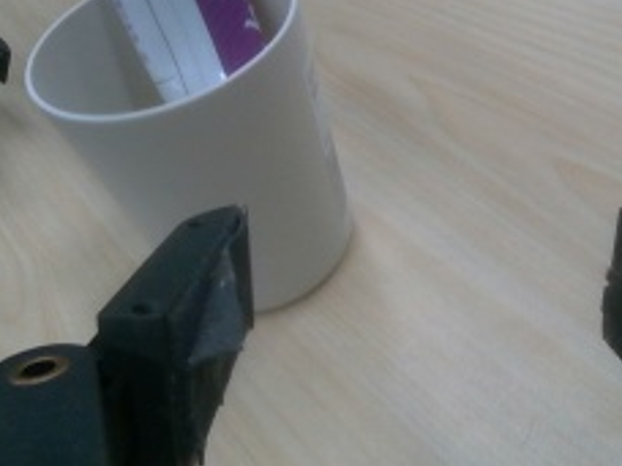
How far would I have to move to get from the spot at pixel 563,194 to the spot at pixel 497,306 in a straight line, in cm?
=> 5.4
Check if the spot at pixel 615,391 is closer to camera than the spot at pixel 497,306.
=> yes
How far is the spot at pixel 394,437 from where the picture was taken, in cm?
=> 17.7
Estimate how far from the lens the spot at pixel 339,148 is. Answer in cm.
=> 25.9
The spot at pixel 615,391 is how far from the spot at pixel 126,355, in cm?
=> 14.9
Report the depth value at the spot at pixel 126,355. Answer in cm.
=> 7.0
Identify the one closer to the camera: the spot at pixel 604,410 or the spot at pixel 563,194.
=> spot at pixel 604,410
